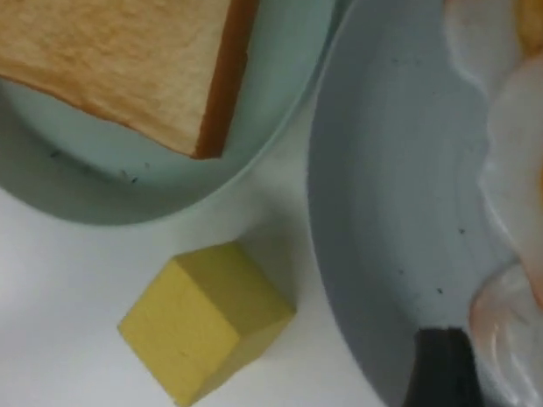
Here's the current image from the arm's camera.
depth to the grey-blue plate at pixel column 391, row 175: 24.7 cm
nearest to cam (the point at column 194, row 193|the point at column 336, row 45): the point at column 336, row 45
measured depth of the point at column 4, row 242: 34.0 cm
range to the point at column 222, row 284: 25.8 cm
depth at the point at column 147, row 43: 27.4 cm
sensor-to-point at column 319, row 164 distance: 24.5 cm
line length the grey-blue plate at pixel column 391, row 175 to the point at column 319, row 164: 2.3 cm
